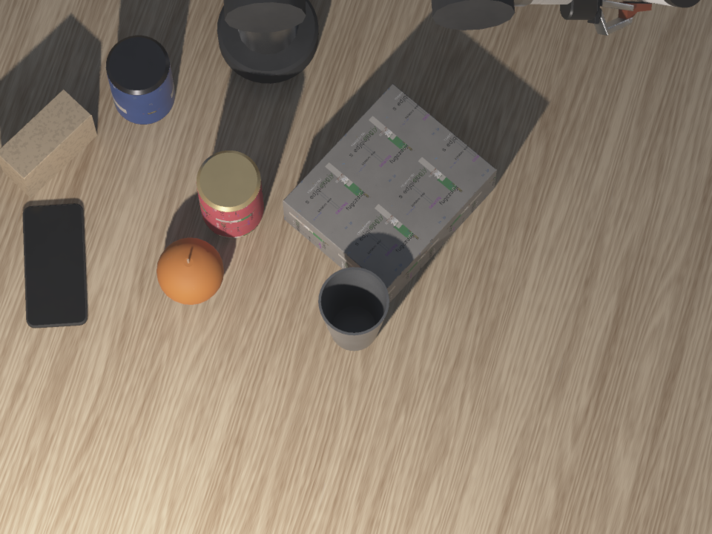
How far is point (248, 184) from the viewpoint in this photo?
128.10 inches

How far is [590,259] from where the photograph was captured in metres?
3.34

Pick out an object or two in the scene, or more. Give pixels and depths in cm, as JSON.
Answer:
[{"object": "phone", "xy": [55, 265], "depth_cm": 333.3}, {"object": "cup", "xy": [354, 307], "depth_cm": 332.2}]

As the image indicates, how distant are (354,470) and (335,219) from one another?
0.951 feet

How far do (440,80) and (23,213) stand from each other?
520 mm

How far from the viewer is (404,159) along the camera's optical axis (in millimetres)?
3301

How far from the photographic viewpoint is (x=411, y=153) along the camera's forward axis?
3303mm

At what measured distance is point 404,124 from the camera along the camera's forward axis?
10.871 ft

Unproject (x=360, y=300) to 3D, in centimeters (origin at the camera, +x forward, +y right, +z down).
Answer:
(330.4, 0.5, 3.9)

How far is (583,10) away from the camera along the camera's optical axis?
10.687 feet

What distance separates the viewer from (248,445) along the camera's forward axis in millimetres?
3279

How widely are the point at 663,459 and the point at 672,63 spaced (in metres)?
0.49

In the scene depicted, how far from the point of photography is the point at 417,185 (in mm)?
3292

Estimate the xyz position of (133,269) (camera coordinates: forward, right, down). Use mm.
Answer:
(3340, -260, 3)

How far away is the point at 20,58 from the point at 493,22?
1.951 feet
